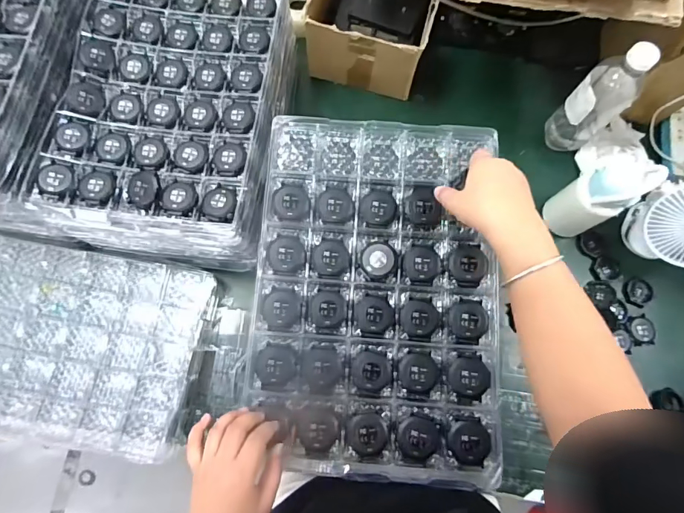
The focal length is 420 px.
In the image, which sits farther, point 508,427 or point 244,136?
point 508,427

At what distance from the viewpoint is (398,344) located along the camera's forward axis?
1.686ft

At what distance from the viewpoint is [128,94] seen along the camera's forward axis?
2.071 feet

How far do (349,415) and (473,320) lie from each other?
0.188 meters

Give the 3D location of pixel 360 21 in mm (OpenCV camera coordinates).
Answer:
(35, -458, 809)

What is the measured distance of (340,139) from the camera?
0.569 metres

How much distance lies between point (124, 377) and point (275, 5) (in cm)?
64.8

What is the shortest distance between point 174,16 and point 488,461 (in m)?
0.777

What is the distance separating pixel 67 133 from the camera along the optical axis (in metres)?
0.599

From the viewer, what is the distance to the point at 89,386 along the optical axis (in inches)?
26.44

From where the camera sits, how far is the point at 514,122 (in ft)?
2.750

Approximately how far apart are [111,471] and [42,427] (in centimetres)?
85.6

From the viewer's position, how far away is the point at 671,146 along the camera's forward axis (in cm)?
81.2

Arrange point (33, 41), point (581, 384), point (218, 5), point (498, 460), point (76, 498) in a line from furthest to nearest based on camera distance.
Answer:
point (76, 498)
point (218, 5)
point (33, 41)
point (498, 460)
point (581, 384)

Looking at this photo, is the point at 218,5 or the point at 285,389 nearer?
the point at 285,389

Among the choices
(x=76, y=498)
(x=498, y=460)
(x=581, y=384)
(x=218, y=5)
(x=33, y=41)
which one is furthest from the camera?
(x=76, y=498)

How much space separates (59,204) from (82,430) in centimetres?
35.3

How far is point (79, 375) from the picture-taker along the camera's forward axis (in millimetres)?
676

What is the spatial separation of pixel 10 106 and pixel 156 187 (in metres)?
0.215

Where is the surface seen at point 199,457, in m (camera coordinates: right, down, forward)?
(-0.147, 0.208, 0.430)

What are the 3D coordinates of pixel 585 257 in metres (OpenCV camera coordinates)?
(0.451, 0.002, 0.770)

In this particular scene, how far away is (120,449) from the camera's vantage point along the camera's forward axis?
0.648 meters

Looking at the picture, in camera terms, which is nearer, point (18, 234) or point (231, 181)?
point (231, 181)
